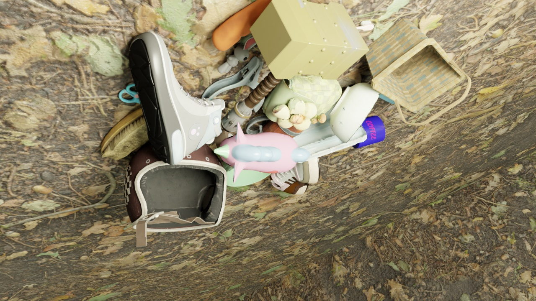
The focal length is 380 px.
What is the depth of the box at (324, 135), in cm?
101.5
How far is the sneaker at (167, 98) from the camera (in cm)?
70.4
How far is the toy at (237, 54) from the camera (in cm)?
71.1
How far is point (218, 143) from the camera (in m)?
0.914
